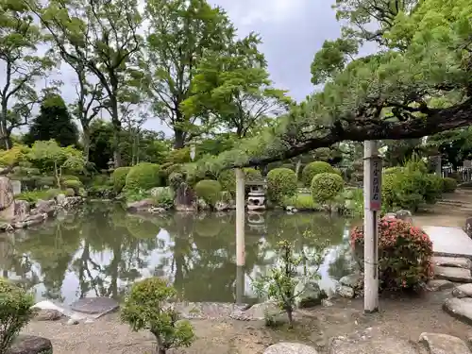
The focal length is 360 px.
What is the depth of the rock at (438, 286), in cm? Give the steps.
Endpoints: (426, 285), (454, 284)
Real size ≈ 30.6 cm
Size in pixels = sqrt((454 - 426)^2 + (285 - 284)^2) = 28 px
Depth = focal length * real size / size in pixels = 360 * 30.6 / 28 = 393.4 cm
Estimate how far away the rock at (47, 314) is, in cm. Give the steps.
Endpoints: (33, 314), (62, 315)
Real size ≈ 29.9 cm
Size in pixels = sqrt((62 - 33)^2 + (315 - 314)^2) = 29 px
Depth = focal length * real size / size in pixels = 360 * 29.9 / 29 = 371.2 cm
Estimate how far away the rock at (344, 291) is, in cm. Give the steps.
Endpoints: (336, 291), (354, 291)
Real size ≈ 20.0 cm
Size in pixels = 354 - 336 = 18 px
Depth = focal length * real size / size in pixels = 360 * 20.0 / 18 = 400.0 cm
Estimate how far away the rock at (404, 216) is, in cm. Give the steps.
Endpoints: (395, 213), (412, 218)
Real size ≈ 30.7 cm
Size in pixels = sqrt((412 - 395)^2 + (218 - 213)^2) = 18 px
Depth = focal length * real size / size in pixels = 360 * 30.7 / 18 = 614.0 cm
